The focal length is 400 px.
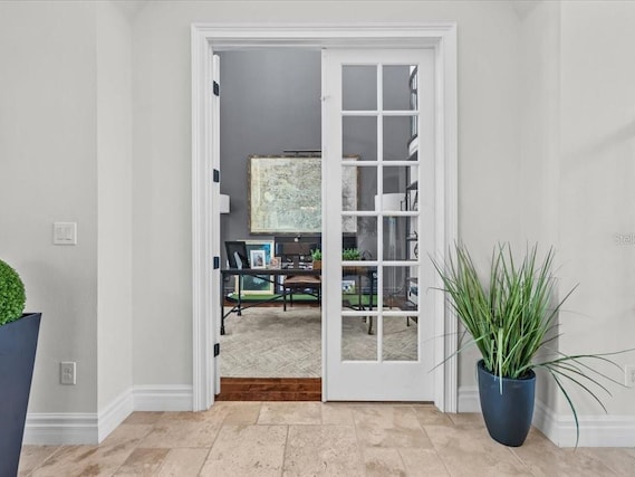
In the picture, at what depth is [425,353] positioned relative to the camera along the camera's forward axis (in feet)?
8.26

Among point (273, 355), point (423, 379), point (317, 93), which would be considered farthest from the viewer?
point (317, 93)

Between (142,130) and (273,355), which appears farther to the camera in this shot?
(273,355)

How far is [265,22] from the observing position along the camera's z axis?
239 centimetres

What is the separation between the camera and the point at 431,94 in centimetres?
251

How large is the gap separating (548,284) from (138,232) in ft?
7.75

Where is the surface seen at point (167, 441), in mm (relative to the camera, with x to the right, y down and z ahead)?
(-778, 1056, 2050)

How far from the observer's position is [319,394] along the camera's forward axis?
2.65m

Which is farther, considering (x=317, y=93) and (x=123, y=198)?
(x=317, y=93)

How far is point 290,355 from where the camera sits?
11.6 ft

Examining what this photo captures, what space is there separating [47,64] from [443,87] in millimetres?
2209

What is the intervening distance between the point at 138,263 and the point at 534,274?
7.55 ft

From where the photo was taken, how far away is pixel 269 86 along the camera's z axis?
643cm

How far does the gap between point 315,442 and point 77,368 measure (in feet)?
4.27

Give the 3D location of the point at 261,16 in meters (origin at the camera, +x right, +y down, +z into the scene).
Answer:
(-0.34, -1.34, 2.39)

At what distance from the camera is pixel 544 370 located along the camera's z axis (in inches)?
87.1

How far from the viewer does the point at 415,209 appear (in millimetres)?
2548

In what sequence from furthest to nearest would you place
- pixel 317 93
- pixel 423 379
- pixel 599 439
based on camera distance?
pixel 317 93, pixel 423 379, pixel 599 439

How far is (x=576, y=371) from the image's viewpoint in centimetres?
205

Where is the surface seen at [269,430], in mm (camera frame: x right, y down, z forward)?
(-265, 1055, 2174)

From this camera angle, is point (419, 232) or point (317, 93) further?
point (317, 93)

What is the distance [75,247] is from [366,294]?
1.69 m

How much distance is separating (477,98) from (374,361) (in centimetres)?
175
